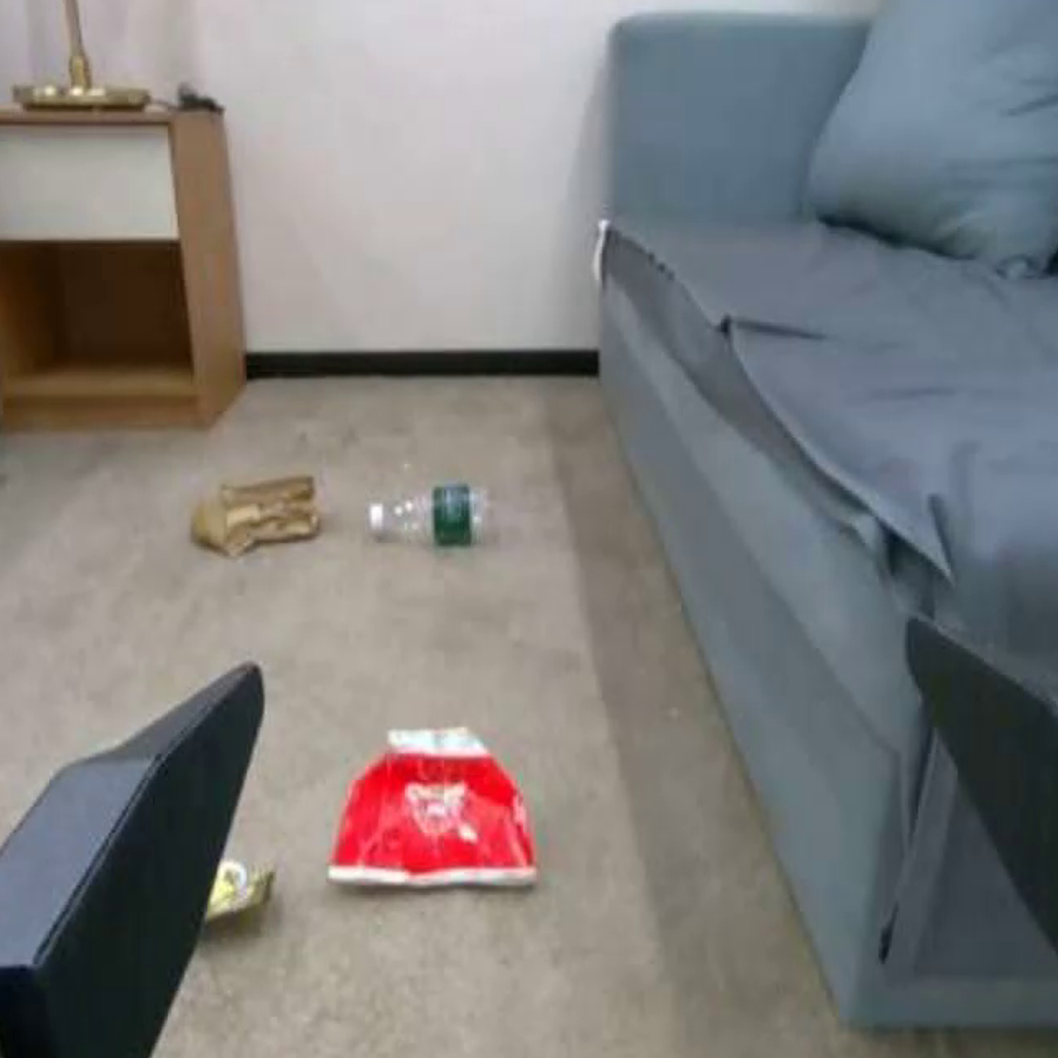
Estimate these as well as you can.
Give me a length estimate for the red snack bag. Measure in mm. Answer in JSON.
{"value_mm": 151}

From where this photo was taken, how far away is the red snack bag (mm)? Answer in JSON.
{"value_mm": 673}

